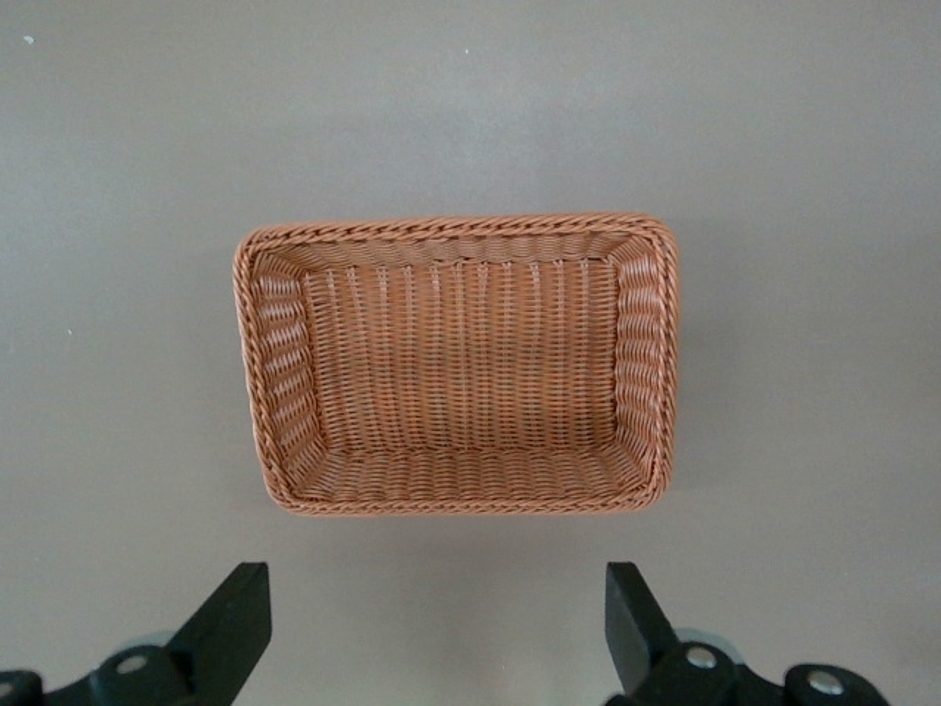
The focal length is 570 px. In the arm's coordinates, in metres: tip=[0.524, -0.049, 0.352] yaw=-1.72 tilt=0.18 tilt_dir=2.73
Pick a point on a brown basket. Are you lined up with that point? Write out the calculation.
Brown basket: pixel (443, 364)
Spot straight below the gripper: (481, 326)
Gap right in the picture ≈ -0.035 m
Gap up in the picture ≈ -0.034 m
Picture right, in the arm's axes = (cos(yaw), sin(yaw)) = (cos(-1.72), sin(-1.72)) = (-0.149, -0.989)
Picture up, in the arm's axes = (-sin(yaw), cos(yaw)) = (0.989, -0.149)
Move = gap right × picture right + gap up × picture up = -0.035 × (-0.149, -0.989) + (-0.034) × (0.989, -0.149) = (-0.028, 0.040) m
New position = tip + move = (0.524, -0.049) + (-0.028, 0.040) = (0.496, -0.009) m
Distance to move = √((-0.028)² + 0.040²) = 0.049 m
Lined up (within 0.02 m)? 0.049 ≥ 0.02, so no
